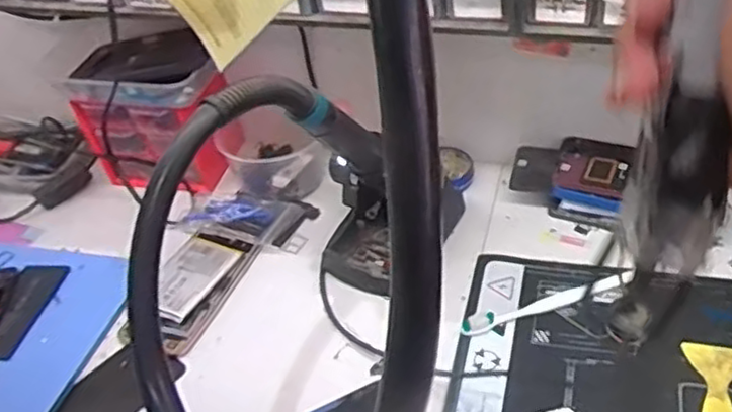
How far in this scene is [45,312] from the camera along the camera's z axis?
0.725 metres

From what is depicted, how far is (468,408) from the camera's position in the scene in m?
0.573

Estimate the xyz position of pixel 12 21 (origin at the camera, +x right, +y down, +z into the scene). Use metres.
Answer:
(-0.411, -0.218, 0.912)

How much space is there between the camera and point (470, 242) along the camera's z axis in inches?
28.08

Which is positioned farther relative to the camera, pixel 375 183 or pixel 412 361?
pixel 375 183

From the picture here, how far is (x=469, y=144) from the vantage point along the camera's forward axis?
2.592ft

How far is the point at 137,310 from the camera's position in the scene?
411mm

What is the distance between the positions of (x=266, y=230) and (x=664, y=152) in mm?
574

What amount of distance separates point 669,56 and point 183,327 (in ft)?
1.835

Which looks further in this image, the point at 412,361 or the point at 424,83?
the point at 412,361

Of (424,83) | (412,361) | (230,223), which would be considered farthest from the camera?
(230,223)

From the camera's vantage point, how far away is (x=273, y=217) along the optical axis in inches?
30.36

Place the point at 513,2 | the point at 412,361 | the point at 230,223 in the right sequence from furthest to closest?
1. the point at 230,223
2. the point at 513,2
3. the point at 412,361

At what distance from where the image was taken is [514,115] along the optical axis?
0.772 metres

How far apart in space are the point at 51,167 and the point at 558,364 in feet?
2.013

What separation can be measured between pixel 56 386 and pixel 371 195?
0.332 meters

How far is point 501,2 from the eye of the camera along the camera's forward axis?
0.536m

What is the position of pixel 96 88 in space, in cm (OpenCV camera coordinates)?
(-28.3, -12.6, 81.0)

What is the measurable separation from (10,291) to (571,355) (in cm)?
54.4

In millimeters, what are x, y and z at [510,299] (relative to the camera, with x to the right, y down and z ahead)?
(139, 88, 651)

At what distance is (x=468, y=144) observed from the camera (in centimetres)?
79.0

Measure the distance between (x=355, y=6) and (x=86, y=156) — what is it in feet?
1.382

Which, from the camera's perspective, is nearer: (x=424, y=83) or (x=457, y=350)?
(x=424, y=83)
